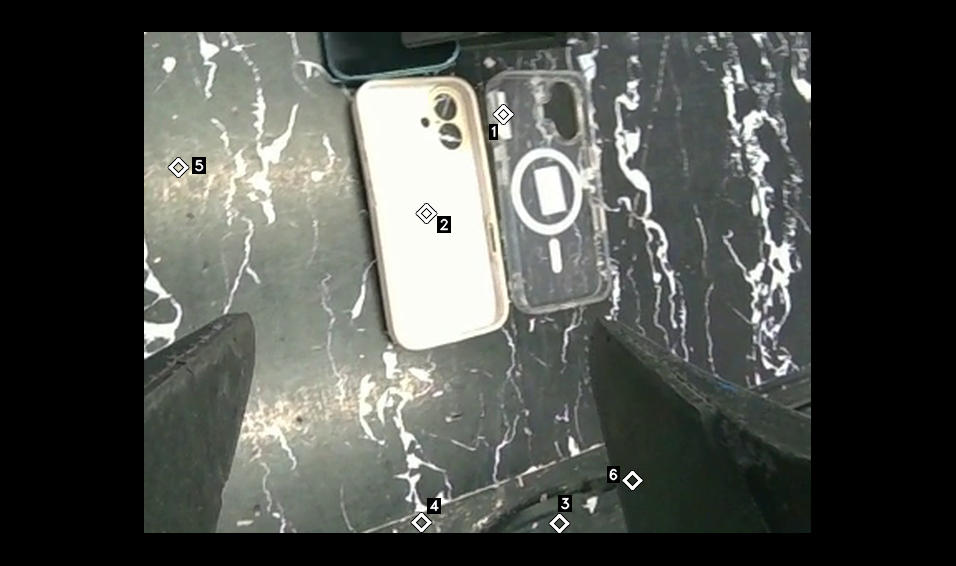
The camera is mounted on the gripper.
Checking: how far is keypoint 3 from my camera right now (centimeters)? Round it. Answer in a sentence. Keypoint 3 sits about 43 cm away.
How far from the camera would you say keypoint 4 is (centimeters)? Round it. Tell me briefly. Estimated at 38 cm.
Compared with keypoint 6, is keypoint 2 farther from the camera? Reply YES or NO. YES.
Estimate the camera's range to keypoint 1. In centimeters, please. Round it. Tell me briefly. 41 cm.
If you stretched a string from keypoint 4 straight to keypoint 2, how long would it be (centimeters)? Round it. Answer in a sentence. The distance is about 18 cm.
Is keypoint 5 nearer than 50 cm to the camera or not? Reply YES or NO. YES.
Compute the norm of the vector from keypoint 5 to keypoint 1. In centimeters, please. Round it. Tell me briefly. About 20 cm, straight-line.
